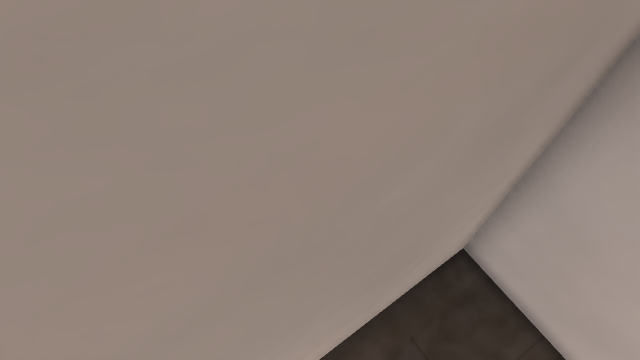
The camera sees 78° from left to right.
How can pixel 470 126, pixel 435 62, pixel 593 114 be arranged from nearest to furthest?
pixel 435 62, pixel 470 126, pixel 593 114

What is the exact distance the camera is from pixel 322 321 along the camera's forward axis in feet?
1.22

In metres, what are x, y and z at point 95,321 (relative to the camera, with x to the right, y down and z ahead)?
(-0.066, 0.042, 0.117)

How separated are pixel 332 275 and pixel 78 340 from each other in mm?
160

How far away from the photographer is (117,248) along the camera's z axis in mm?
97

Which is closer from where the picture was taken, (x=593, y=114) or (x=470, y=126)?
(x=470, y=126)

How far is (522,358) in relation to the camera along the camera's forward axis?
622 mm

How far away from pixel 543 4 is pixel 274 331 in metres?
0.24

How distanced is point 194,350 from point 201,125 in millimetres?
154

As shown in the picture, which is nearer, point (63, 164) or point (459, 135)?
point (63, 164)

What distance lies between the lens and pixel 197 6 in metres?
0.06

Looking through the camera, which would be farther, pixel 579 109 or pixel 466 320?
pixel 466 320

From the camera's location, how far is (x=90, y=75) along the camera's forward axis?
0.06 metres

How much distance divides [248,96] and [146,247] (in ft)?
0.17

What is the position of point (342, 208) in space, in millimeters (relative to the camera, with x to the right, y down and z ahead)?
(10, 12, 173)

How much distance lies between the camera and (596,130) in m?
0.34

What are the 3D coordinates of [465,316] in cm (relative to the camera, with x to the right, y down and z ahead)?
(23.9, 22.5, 65.5)

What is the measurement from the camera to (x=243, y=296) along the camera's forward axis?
0.18 metres

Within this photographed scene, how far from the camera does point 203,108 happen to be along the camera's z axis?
80mm

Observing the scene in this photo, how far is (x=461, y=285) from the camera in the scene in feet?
2.22

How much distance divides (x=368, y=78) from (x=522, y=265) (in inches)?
21.96

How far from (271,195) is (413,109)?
0.06 m

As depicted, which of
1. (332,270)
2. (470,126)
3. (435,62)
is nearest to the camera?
(435,62)
